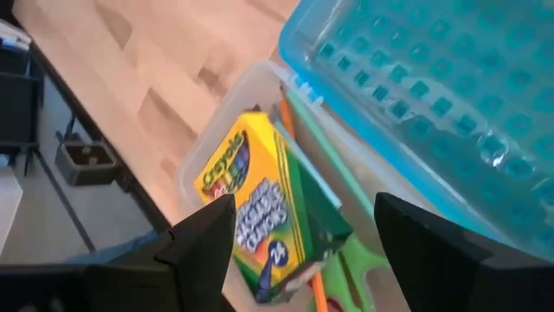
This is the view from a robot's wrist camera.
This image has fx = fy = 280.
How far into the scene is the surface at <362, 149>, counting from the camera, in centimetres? 19.3 cm.
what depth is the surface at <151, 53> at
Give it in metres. 0.306 m.
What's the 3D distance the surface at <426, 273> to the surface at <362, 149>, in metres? 0.124 m.
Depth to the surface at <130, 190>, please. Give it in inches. 12.7 in.
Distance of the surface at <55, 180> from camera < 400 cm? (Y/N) Y.
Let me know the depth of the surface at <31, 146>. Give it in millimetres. 2252 mm.
